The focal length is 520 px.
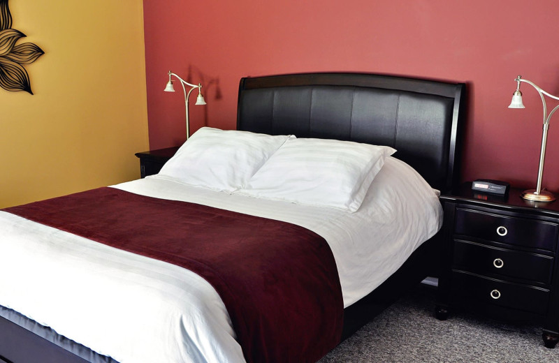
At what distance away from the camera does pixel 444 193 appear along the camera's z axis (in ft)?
8.55

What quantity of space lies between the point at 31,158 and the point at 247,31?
1676 millimetres

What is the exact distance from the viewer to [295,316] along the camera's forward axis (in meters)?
1.68

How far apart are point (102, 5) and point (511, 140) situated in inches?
114

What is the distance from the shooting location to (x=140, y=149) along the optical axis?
422 cm

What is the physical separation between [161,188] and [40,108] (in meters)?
1.35

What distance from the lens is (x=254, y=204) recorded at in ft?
7.93

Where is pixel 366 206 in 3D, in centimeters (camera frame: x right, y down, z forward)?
(39, 11, 235)

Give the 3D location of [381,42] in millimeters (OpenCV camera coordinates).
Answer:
(583, -794, 2969)

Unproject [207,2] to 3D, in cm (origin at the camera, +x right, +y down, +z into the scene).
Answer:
(-50, -125, 365)

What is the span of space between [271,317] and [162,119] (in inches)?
111

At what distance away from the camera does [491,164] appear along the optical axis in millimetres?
2770

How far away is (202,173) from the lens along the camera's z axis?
111 inches

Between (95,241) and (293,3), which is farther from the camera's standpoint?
(293,3)

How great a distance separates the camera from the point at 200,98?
354 cm

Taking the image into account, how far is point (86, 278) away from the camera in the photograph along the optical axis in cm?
160

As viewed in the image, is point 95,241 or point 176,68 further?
point 176,68

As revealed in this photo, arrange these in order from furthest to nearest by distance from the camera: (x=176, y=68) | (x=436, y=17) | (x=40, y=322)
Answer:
(x=176, y=68), (x=436, y=17), (x=40, y=322)

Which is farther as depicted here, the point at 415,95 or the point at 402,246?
the point at 415,95

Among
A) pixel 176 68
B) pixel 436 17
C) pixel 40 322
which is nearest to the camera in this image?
pixel 40 322

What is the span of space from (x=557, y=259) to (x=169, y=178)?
198 cm

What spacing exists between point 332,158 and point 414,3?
1.04 metres

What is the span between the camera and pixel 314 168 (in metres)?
2.50
